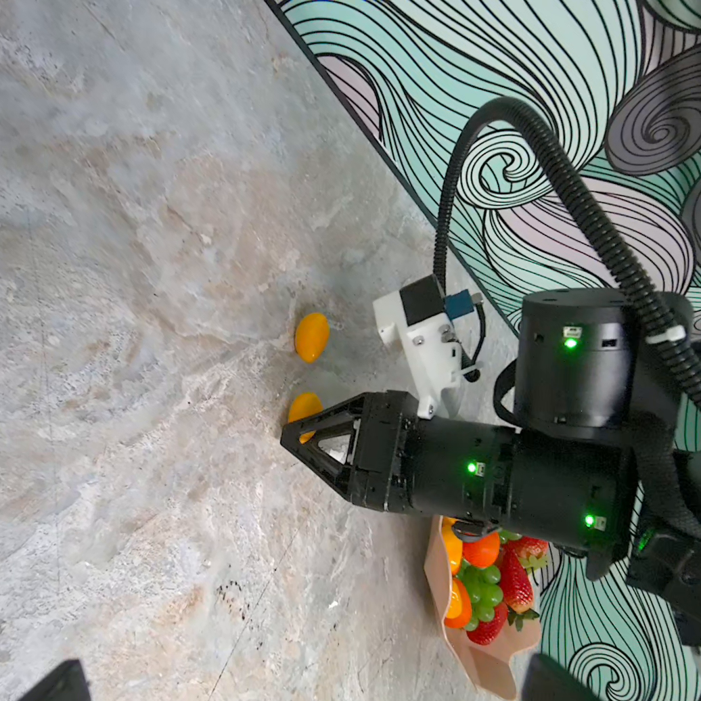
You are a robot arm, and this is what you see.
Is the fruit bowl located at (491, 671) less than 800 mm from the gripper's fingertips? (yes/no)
yes
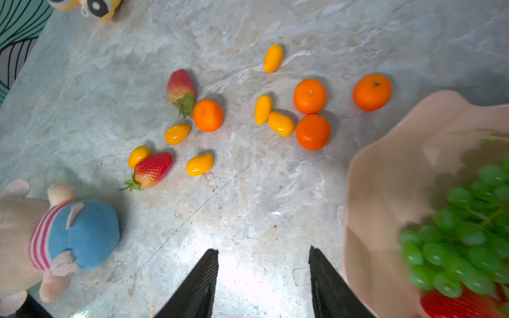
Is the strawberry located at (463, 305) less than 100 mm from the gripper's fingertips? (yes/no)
no
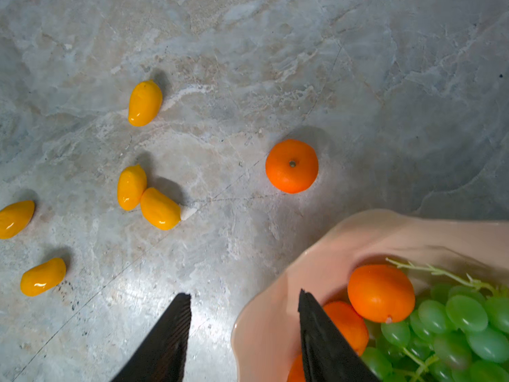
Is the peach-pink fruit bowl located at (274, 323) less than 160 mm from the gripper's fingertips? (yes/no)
yes
